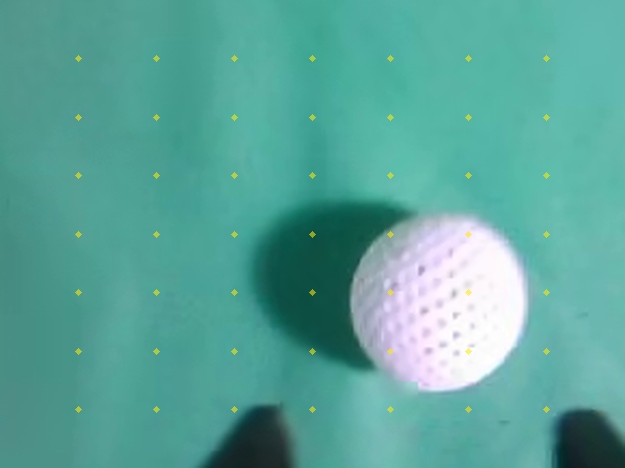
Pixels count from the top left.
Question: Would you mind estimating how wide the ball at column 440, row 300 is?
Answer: 4.3 centimeters

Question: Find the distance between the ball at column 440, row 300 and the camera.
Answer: 24.5 centimeters

